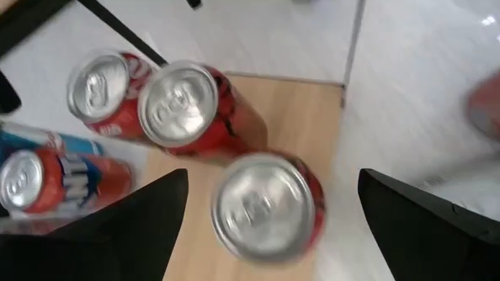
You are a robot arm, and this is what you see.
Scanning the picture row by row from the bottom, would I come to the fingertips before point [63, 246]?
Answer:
no
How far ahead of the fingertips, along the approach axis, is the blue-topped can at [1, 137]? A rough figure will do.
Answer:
about 14 centimeters
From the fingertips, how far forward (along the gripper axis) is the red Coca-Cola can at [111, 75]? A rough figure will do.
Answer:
about 9 centimeters
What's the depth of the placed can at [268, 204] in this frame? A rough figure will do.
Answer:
about 14 centimeters
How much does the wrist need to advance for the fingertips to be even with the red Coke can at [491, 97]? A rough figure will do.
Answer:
about 13 centimeters
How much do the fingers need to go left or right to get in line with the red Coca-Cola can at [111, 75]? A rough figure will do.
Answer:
10 centimeters to the left
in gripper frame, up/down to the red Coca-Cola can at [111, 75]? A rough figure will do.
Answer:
3 centimeters up
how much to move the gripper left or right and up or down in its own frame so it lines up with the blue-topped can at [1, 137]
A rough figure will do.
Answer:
25 centimeters to the left, 4 centimeters down
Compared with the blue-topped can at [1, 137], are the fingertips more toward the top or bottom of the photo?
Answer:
bottom
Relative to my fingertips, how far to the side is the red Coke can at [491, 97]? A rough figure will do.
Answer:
19 centimeters to the right
